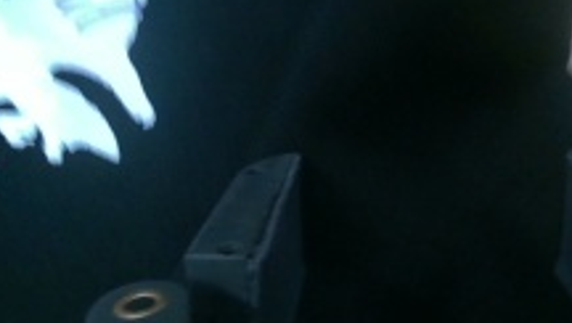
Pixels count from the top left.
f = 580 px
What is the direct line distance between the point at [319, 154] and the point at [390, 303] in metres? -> approx. 0.034 metres
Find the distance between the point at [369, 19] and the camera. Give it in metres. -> approx. 0.122 metres
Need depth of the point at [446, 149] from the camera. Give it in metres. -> approx. 0.119 metres
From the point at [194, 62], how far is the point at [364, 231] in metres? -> approx. 0.057 metres
